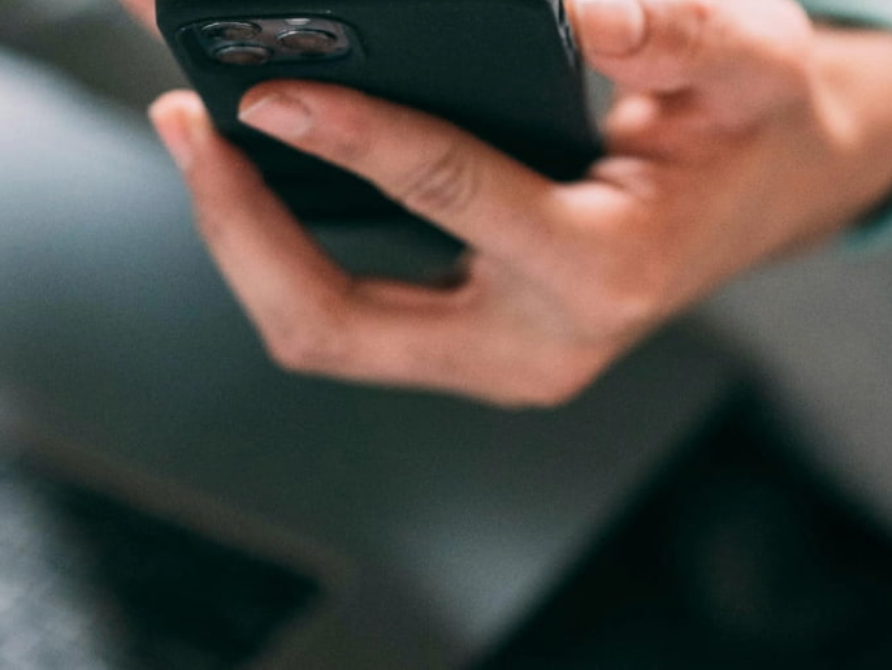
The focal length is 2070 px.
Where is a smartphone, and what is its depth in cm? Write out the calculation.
Position in the image: (386, 52)
Edge pixels: (160, 25), (583, 78)
Size in pixels = √((583 − 160)² + (78 − 25)²) = 426 px
Physical size ≈ 7.8 cm
Distance from the camera = focal length × physical size / size in pixels = 2070 × 7.8 / 426 = 37.9 cm
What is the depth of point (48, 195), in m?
0.54
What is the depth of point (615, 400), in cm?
50.7
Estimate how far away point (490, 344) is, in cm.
44.5
